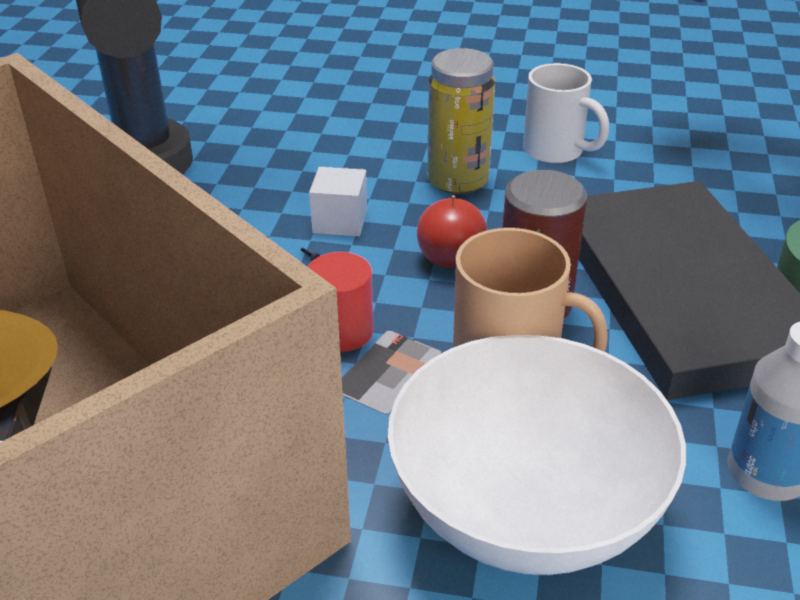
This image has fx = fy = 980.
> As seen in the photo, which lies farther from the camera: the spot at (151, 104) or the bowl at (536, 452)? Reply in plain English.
The spot at (151, 104), by depth.
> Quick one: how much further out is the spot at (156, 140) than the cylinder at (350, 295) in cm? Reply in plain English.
Just about 23.1 centimetres.
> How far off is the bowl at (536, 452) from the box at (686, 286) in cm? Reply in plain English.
~22.2 centimetres
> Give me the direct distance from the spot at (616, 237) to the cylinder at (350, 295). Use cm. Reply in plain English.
Close to 26.7 centimetres.
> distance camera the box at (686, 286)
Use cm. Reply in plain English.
I'd say 83.7 centimetres.
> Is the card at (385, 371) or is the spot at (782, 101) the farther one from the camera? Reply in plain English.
I think the spot at (782, 101).
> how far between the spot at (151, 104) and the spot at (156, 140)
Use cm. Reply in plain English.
Somewhere around 4.1 centimetres.
